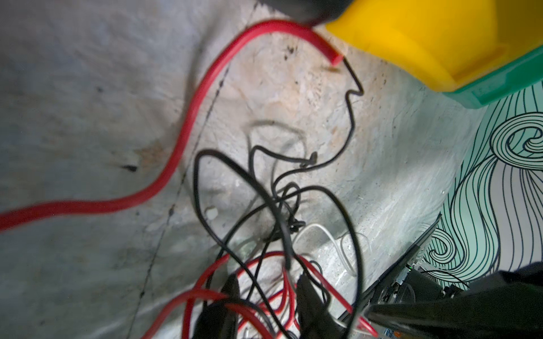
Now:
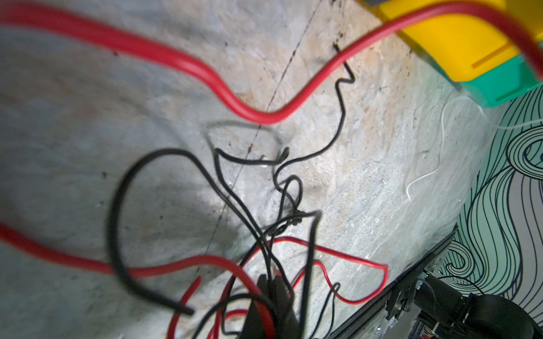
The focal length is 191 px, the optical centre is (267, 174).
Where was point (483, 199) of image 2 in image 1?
[466, 187]
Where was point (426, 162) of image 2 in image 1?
[408, 167]
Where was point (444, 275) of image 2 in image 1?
[428, 261]
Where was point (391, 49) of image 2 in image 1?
[362, 57]
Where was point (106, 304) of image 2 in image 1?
out of view
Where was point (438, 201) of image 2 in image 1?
[421, 198]
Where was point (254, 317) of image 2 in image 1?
on the gripper
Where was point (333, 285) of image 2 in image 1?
hidden
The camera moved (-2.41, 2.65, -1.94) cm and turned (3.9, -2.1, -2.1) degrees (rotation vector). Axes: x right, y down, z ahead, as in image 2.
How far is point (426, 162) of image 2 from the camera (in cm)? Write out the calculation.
In image 1: (408, 167)
Lens distortion: small
Corrected for the turn = (408, 167) rotated by (-3.9, 2.1, 2.1) degrees = (419, 185)
Shift in y = 185 - 162 = 23 px
Pixels from centre = 185 - 174 = 11 px
Depth = (focal length · move down - pixels from centre · move ahead) / shift = (191 · 2.65 - 11 · (-1.94)) / 23 = (506.15 - (-21.34)) / 23 = 527.49 / 23 = 22.9 cm
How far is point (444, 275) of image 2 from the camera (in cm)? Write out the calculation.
In image 1: (428, 261)
Lens distortion: small, but non-square pixels can throw off triangulation
Depth ≈ 58.6 cm
